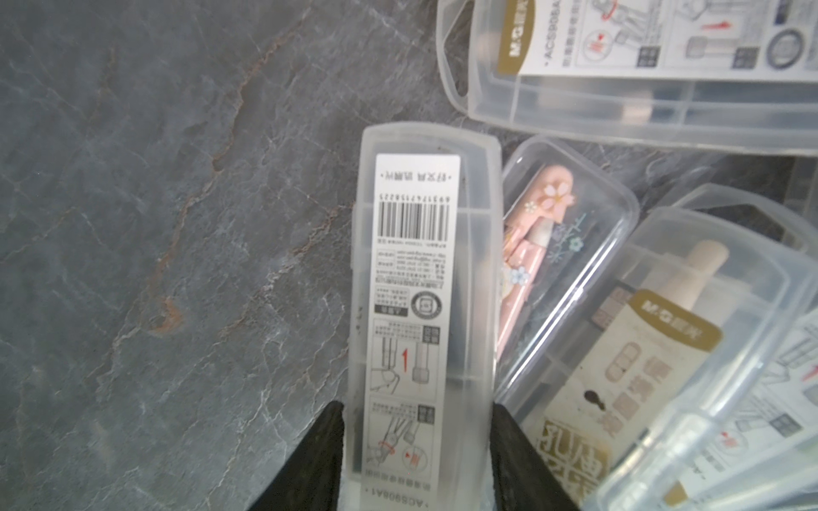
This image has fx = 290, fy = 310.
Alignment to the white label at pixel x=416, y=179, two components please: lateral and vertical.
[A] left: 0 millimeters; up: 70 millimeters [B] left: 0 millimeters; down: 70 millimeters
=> A
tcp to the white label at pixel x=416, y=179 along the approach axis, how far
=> 14 millimeters
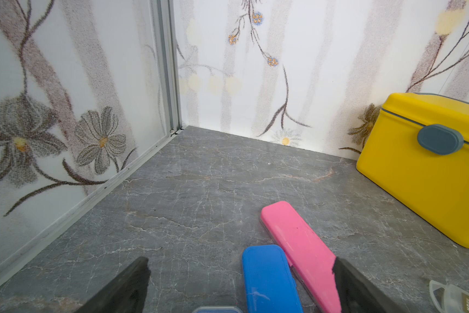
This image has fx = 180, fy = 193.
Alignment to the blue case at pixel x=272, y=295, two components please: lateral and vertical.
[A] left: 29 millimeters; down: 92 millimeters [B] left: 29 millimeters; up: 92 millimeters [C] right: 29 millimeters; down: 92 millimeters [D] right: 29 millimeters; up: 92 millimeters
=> C
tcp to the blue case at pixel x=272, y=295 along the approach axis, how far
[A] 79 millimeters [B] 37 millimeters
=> B
